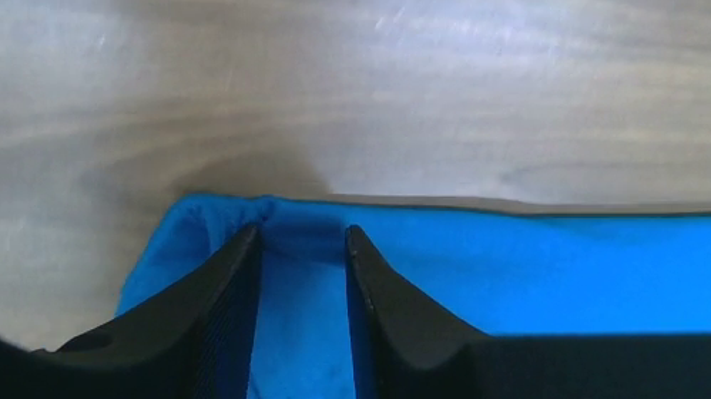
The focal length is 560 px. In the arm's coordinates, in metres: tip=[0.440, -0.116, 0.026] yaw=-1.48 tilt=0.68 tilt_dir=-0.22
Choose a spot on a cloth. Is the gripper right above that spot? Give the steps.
Cloth: at (513, 274)
Where the gripper would land: (295, 231)
Gap right in the picture ≈ 0.068 m
Gap up in the picture ≈ -0.019 m
Picture right, in the arm's axes = (cos(yaw), sin(yaw)) = (cos(-1.48), sin(-1.48)) = (0.091, -0.996)
Picture up, in the arm's axes = (-sin(yaw), cos(yaw)) = (0.996, 0.091)
Move = gap right × picture right + gap up × picture up = 0.068 × (0.091, -0.996) + (-0.019) × (0.996, 0.091) = (-0.013, -0.069) m
Target = tip + move = (0.440, -0.116) + (-0.013, -0.069) = (0.427, -0.185) m
Length of the move = √((-0.013)² + (-0.069)²) = 0.070 m
Lined up (within 0.02 m)? 0.070 ≥ 0.02, so no
